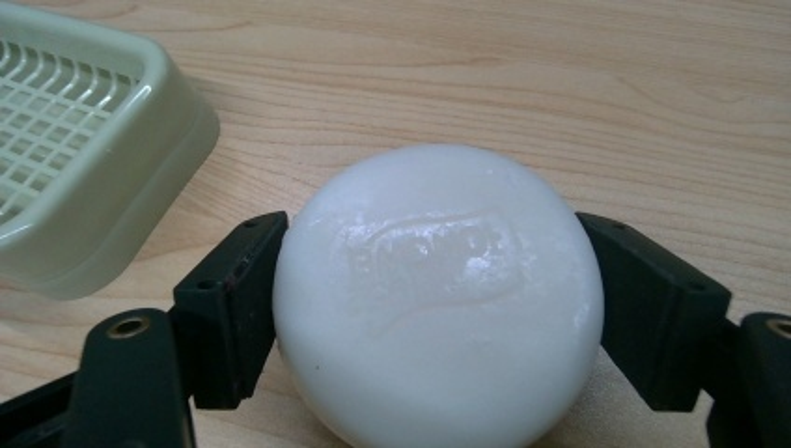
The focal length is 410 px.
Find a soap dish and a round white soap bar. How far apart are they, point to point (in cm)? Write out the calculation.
Soap dish: at (111, 126), depth ≈ 11.7 cm
Round white soap bar: at (437, 280), depth ≈ 7.1 cm
Difference in the image plane ≈ 9.8 cm
Depth difference = 11.7 - 7.1 = 4.6 cm
Straight-line distance = √(difference in the image plane² + depth difference²) = √(9.8² + 4.6²) = 10.8 cm
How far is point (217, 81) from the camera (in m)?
0.169
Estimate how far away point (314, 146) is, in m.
0.148
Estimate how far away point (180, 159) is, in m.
0.140
